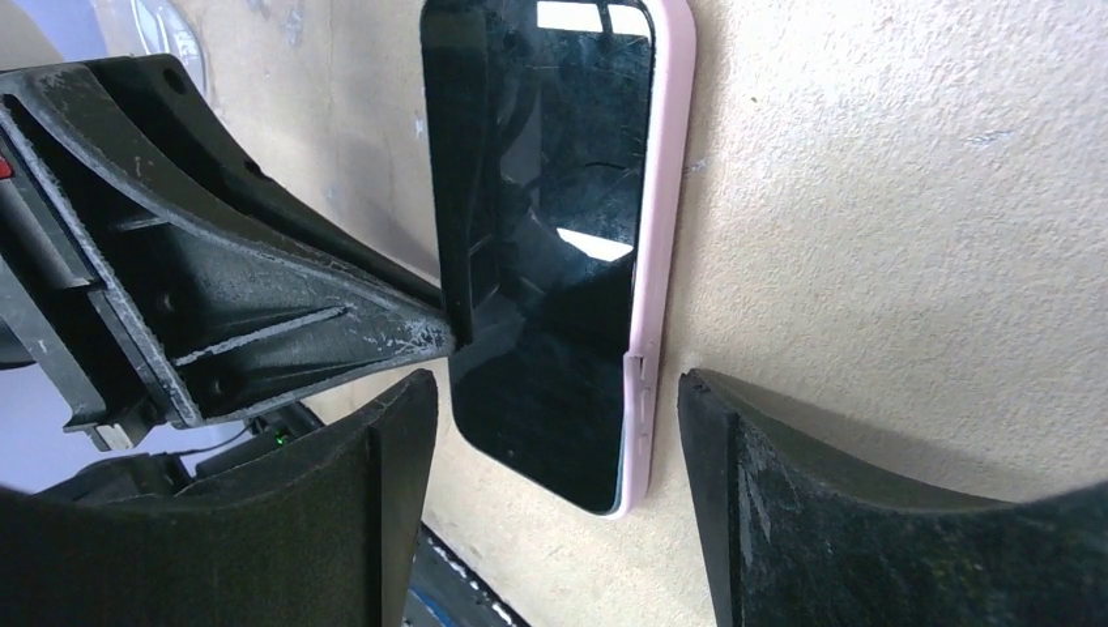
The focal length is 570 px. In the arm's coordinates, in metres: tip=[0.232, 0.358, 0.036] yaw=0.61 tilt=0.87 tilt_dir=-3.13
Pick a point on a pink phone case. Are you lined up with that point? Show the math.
Pink phone case: pixel (644, 319)
Where the gripper would land if lowered straight down: (587, 364)
Error right in the image ≈ 0.015 m
Error up in the image ≈ 0.018 m
Image right, in the arm's axes = (cos(yaw), sin(yaw)) = (cos(0.61), sin(0.61)) = (0.820, 0.573)
Image up, in the arm's axes = (-sin(yaw), cos(yaw)) = (-0.573, 0.820)
Move = error right × image right + error up × image up = 0.015 × (0.820, 0.573) + 0.018 × (-0.573, 0.820) = (0.002, 0.023) m
Target = tip + move = (0.232, 0.358) + (0.002, 0.023) = (0.234, 0.381) m
Distance to move = √(0.002² + 0.023²) = 0.023 m
Lined up (within 0.02 m)? 0.023 ≥ 0.02, so no
